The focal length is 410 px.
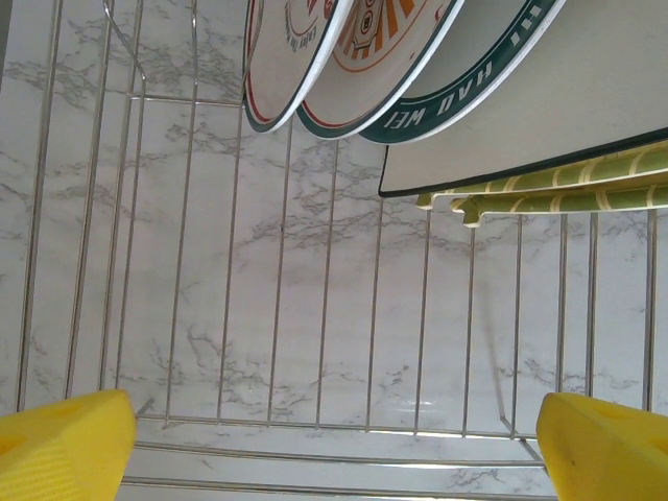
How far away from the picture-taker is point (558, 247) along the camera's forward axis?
0.29m

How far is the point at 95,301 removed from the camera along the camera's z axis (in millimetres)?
268

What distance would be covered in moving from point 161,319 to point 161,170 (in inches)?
3.92

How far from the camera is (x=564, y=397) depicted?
8.5 cm

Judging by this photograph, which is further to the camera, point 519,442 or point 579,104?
point 519,442

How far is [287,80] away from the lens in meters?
0.19

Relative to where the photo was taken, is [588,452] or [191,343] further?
[191,343]

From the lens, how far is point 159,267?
0.890 feet

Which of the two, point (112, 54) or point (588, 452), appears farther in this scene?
point (112, 54)

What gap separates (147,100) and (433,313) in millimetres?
242

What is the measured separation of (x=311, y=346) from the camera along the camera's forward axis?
10.78 inches

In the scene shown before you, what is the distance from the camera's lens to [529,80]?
174mm

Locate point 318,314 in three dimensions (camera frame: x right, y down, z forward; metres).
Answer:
(-0.010, 0.041, 0.275)

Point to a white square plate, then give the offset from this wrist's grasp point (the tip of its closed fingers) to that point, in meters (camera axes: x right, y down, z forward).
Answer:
(564,94), offset (0.090, -0.098, 0.066)

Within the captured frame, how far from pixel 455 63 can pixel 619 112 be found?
0.08 m

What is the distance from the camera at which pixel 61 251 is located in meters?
0.27

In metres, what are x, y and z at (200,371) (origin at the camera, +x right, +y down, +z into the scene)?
(-0.087, 0.077, 0.269)

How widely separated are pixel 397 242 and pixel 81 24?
26.2 centimetres
